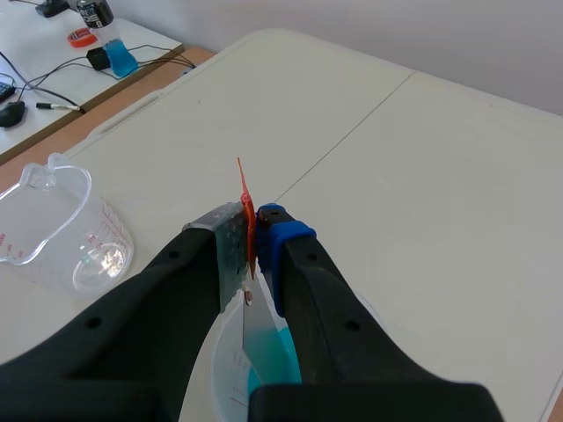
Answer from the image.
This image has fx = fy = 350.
Question: The spot at pixel <480, 173> or the spot at pixel <285, 298>, farther from camera?
Answer: The spot at pixel <480, 173>.

Question: The spot at pixel <460, 319> or the spot at pixel <40, 321>, farther from camera?
Answer: The spot at pixel <40, 321>.

Question: The spot at pixel <502, 375> or the spot at pixel <500, 206>, farther from camera?
Answer: The spot at pixel <500, 206>.

